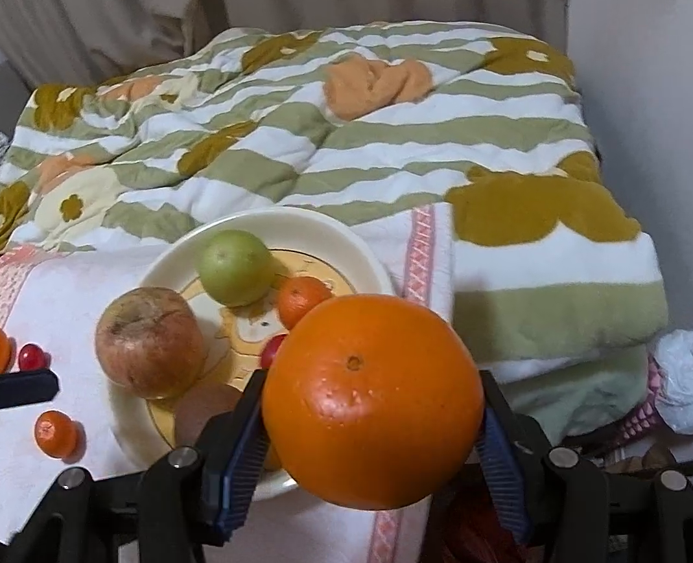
further back: the surface at column 356, row 91 or the surface at column 162, row 425	the surface at column 356, row 91
the surface at column 464, row 295 camera depth	38.8 centimeters
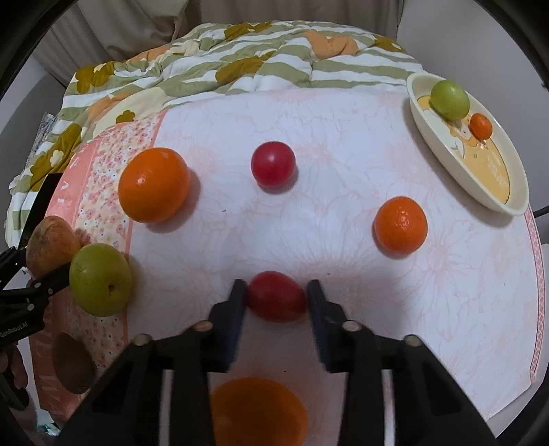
further back: the surface at column 116, row 128 or the surface at column 333, row 270	the surface at column 116, row 128
the surface at column 167, row 330 camera depth	12.5 centimeters
